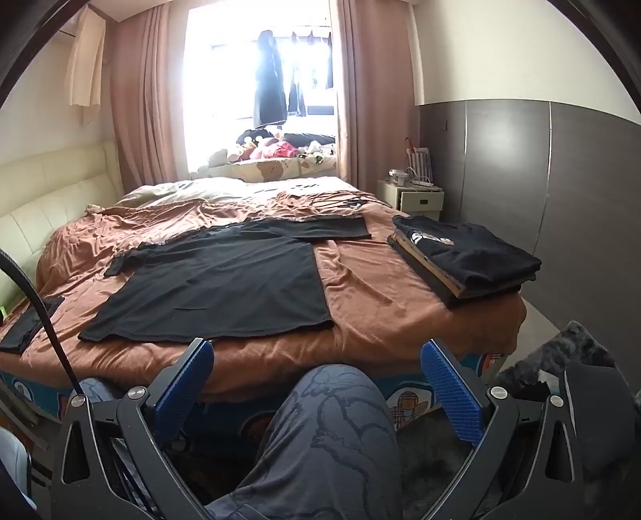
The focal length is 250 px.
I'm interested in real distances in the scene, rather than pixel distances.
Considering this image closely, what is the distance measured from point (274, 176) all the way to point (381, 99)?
1.121m

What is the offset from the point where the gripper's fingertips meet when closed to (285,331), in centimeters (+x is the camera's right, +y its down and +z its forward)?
(-6.0, 6.3, 28.6)

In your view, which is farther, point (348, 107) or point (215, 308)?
point (348, 107)

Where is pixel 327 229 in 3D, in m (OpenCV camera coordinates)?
(0.028, -0.151, 0.860)

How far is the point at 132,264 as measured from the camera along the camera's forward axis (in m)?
0.693

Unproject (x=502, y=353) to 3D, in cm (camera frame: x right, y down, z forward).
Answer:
(48.4, 21.1, 51.0)

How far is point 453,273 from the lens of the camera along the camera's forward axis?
42.5 centimetres

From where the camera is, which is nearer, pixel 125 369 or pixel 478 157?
pixel 125 369

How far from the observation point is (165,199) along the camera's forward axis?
121.6 centimetres

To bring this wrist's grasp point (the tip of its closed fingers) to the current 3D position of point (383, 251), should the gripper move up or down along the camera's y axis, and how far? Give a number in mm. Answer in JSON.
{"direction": "up", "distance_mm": 99}

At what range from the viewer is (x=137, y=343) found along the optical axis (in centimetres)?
37.3

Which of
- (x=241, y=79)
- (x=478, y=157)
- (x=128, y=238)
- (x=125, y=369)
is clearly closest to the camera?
(x=125, y=369)

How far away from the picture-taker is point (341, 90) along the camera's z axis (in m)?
1.576

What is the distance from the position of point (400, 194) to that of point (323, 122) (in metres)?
1.441

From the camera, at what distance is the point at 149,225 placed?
104.6 centimetres

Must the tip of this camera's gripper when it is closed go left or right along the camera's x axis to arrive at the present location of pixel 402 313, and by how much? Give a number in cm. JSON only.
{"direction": "right", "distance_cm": 15.5}

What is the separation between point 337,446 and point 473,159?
1857 millimetres

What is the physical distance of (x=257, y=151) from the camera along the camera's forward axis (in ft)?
6.770

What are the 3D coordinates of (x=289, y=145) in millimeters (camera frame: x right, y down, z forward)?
(-266, -1112, 1971)

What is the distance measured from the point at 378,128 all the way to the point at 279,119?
92.8 centimetres

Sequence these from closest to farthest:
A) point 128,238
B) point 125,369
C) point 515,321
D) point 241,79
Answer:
point 125,369 → point 515,321 → point 128,238 → point 241,79

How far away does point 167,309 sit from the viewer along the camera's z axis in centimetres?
47.6

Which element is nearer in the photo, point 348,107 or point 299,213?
point 299,213

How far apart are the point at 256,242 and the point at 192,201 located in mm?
692

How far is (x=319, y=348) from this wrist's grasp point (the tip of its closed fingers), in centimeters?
27.8

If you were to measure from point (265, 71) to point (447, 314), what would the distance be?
249.5cm

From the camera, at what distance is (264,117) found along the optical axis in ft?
6.438
